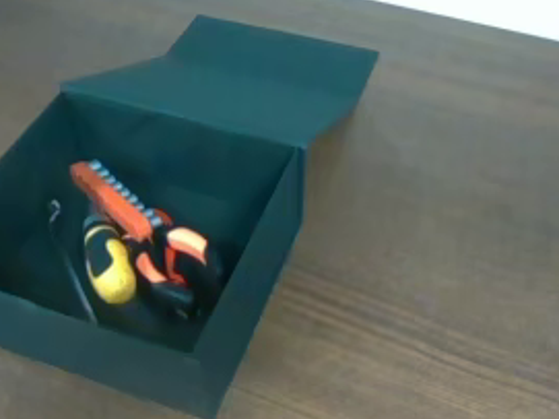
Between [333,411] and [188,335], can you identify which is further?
[188,335]

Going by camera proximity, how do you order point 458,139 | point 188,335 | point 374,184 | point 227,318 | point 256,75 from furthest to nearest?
1. point 256,75
2. point 458,139
3. point 374,184
4. point 188,335
5. point 227,318

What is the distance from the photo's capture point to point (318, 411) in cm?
42.8

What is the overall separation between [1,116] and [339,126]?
314 mm

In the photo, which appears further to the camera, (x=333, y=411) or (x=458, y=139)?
(x=458, y=139)

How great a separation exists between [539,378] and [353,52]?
0.381 metres

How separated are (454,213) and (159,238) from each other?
0.775 ft

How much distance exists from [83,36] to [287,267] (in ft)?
1.228

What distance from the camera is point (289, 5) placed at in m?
0.748

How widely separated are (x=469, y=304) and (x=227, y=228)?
7.50 inches

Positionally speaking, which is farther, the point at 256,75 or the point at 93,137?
the point at 256,75

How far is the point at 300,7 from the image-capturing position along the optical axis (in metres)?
0.748

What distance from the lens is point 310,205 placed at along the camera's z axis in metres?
0.548

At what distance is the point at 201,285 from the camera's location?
0.479m

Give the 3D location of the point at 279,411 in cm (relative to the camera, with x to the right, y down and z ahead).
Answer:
(0.0, 13.0, 42.8)

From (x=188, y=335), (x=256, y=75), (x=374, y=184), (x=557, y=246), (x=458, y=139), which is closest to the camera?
(x=188, y=335)

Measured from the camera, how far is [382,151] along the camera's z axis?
591 mm

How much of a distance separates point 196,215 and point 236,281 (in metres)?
0.140

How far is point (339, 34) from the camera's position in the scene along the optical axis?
711 mm

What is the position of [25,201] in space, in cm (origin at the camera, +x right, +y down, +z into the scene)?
(-19.3, -0.6, 50.6)

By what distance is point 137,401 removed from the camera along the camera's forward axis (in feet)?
1.418

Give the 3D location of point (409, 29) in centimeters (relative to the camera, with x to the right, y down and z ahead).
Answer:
(13.8, -19.1, 71.7)

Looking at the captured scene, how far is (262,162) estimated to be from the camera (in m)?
0.494
